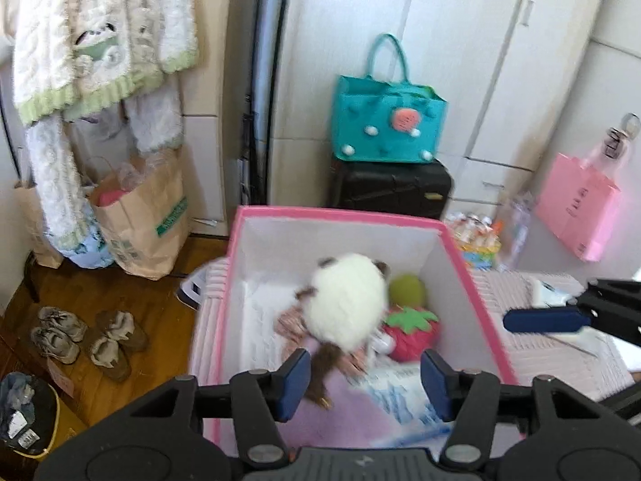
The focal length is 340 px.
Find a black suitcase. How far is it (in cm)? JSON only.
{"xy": [391, 188], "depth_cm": 90.5}
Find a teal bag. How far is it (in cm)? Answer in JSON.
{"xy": [383, 123], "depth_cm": 80.3}
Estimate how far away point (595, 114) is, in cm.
86.7
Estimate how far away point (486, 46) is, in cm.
81.5
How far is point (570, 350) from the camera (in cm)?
39.9
